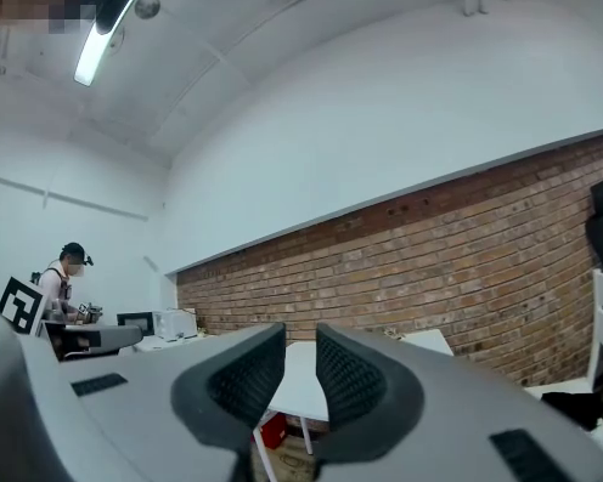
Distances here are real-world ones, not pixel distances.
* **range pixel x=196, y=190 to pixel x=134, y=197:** 105 centimeters
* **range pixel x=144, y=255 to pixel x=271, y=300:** 177 centimeters
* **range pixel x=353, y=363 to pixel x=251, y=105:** 200 centimeters
